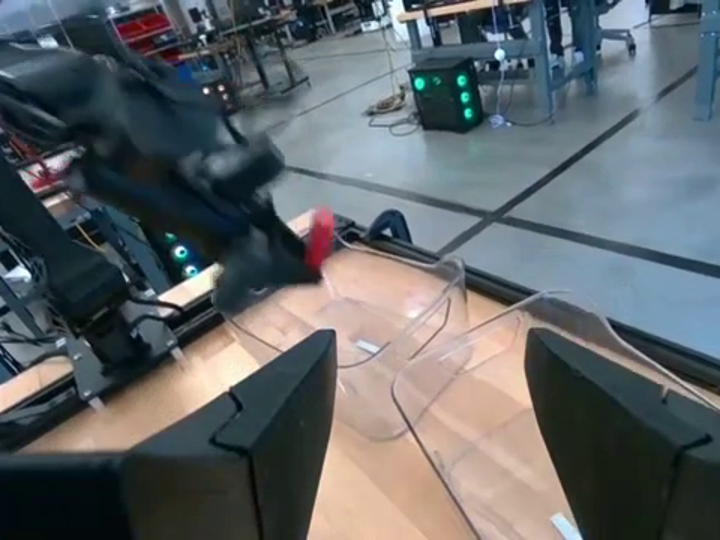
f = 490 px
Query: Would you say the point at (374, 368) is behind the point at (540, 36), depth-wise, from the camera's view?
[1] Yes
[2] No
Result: [2]
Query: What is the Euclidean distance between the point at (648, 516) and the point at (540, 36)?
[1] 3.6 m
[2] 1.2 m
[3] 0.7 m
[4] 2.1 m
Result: [1]
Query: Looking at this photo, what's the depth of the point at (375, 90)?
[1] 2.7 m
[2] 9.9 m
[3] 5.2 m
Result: [3]
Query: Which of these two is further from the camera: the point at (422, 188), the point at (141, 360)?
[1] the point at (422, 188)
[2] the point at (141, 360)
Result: [1]
